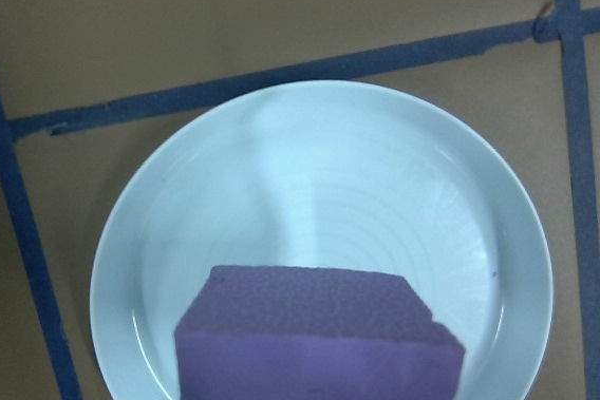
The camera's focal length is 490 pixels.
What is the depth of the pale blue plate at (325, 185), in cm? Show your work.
Actual size ~ 18.8 cm
Edges: (98, 249), (550, 256)
Size in the image = sqrt((550 - 98)**2 + (256 - 249)**2) = 452 px
Depth = focal length * actual size / size in the image = 490 * 18.8 / 452 = 20.4 cm
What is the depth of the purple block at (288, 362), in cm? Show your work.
Actual size ~ 6.0 cm
Edges: (177, 362), (463, 362)
Size in the image = 463 - 177 = 286 px
Depth = focal length * actual size / size in the image = 490 * 6.0 / 286 = 10.3 cm
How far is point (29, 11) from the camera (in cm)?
19.4
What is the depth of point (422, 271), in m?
0.21
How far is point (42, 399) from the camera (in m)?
0.22
